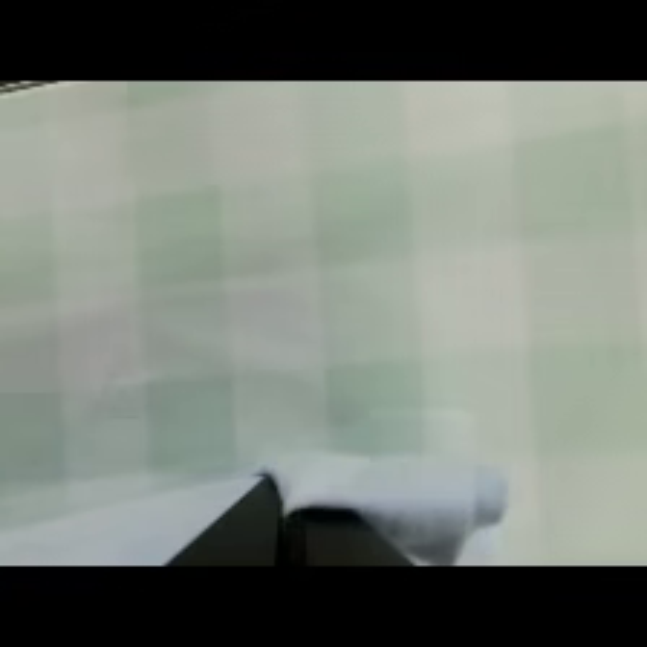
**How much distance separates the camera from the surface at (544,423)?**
24.6 cm

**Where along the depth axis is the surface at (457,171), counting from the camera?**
25.0 cm

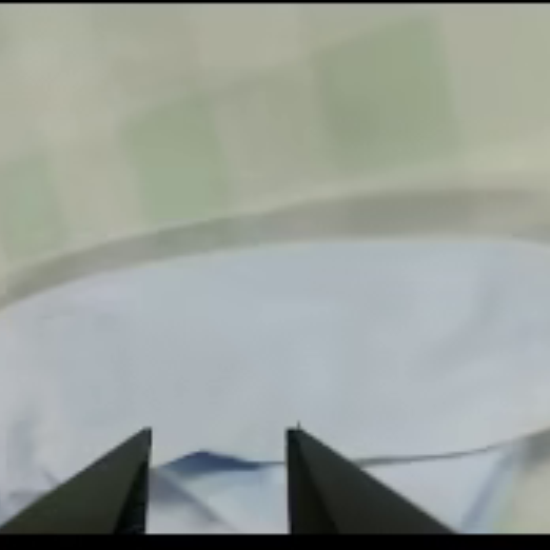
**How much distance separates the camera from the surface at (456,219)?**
23.3 cm

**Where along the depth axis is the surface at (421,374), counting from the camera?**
24.3 cm

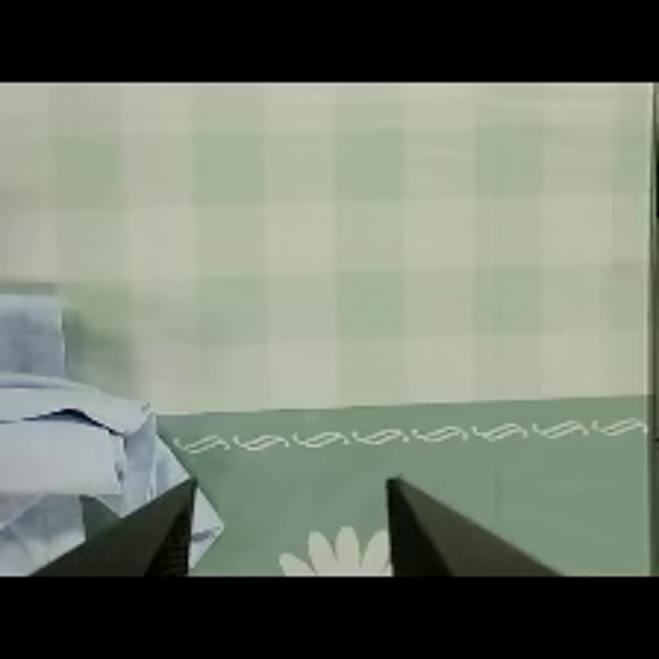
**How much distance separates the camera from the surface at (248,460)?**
40.4 cm

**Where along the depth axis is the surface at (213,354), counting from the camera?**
39.9 cm

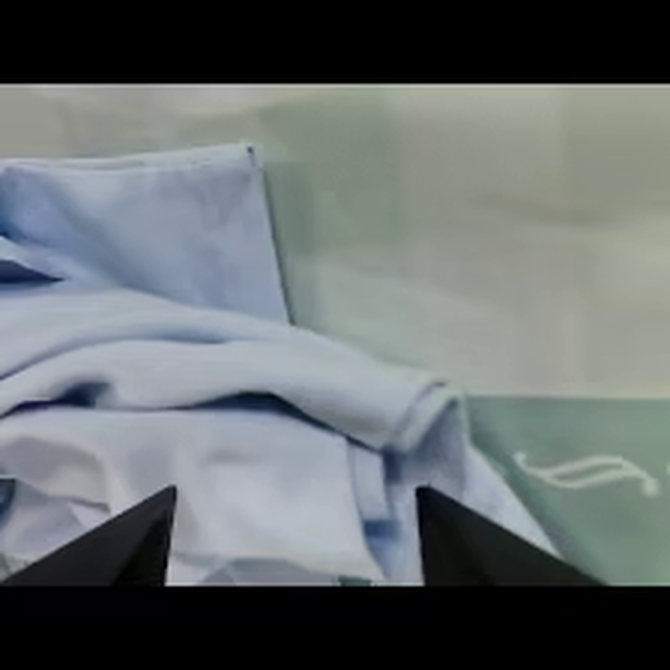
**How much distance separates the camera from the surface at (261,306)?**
20.7 cm

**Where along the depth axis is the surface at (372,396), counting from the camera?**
18.6 cm

